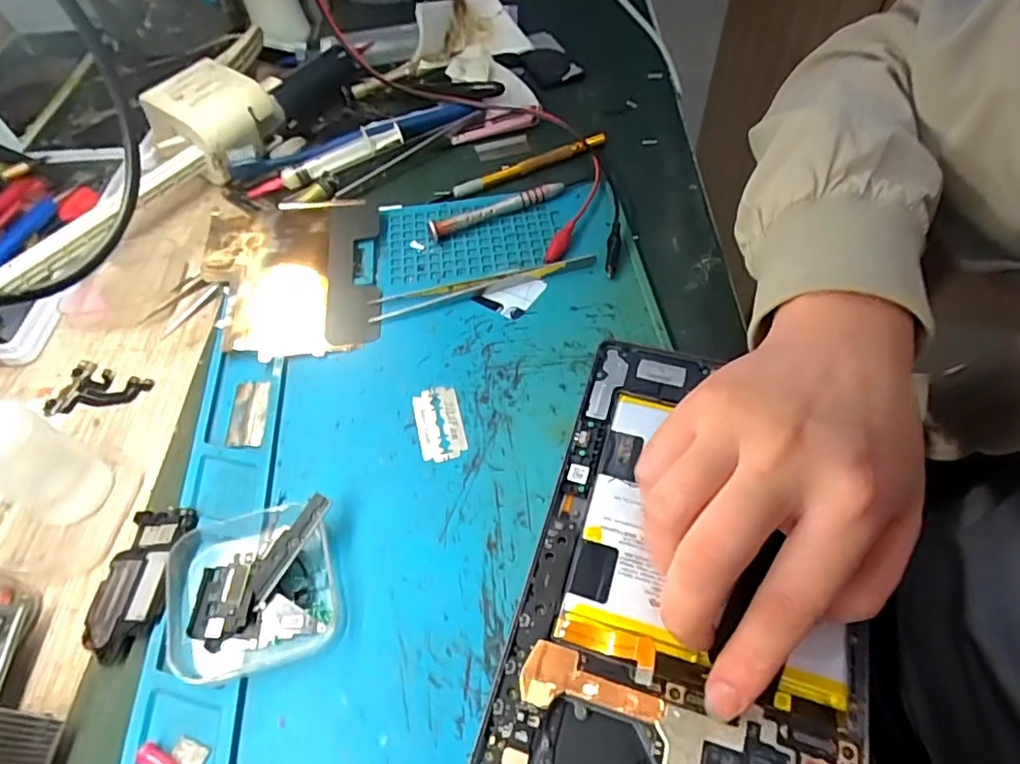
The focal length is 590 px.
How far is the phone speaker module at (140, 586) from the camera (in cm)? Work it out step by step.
Edges: (176, 507), (101, 663)
Real span across the line of sight: about 7.5 cm
Apparent span = sqrt((176 - 101)^2 + (663 - 507)^2) = 173 px
Distance from the camera = focal length * real span / apparent span = 590 * 7.5 / 173 = 25.6 cm
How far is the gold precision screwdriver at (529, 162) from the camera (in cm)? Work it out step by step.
Edges: (451, 194), (607, 137)
Real span across the line of sight: about 11.5 cm
Apparent span = sqrt((607 - 451)^2 + (194 - 137)^2) = 166 px
Distance from the camera = focal length * real span / apparent span = 590 * 11.5 / 166 = 40.9 cm
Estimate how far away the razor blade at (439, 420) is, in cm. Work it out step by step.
Edges: (431, 388), (446, 461)
Real span across the line of sight: about 3.7 cm
Apparent span = sqrt((446 - 431)^2 + (461 - 388)^2) = 75 px
Distance from the camera = focal length * real span / apparent span = 590 * 3.7 / 75 = 29.1 cm
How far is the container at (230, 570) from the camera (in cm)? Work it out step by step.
Edges: (249, 513), (249, 675)
Real span across the line of sight: about 6.7 cm
Apparent span = 675 - 513 = 162 px
Distance from the camera = focal length * real span / apparent span = 590 * 6.7 / 162 = 24.4 cm
